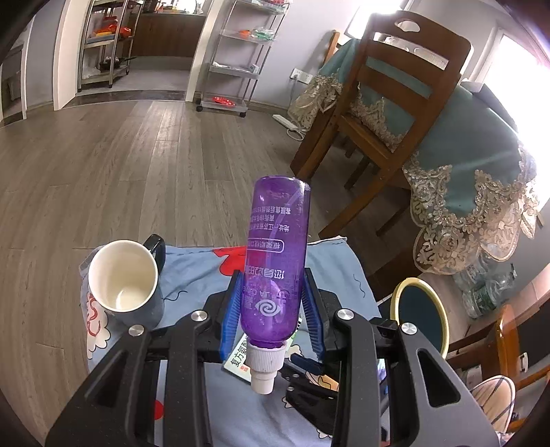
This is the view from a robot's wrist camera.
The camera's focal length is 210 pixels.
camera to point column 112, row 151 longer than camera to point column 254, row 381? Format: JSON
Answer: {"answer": true}
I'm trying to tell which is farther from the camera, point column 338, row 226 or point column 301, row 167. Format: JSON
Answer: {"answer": "point column 301, row 167"}
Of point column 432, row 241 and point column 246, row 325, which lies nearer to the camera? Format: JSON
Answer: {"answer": "point column 246, row 325"}
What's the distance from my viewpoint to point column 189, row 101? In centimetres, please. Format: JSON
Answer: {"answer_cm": 124.4}
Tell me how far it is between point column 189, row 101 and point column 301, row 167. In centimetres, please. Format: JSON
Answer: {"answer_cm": 100.7}
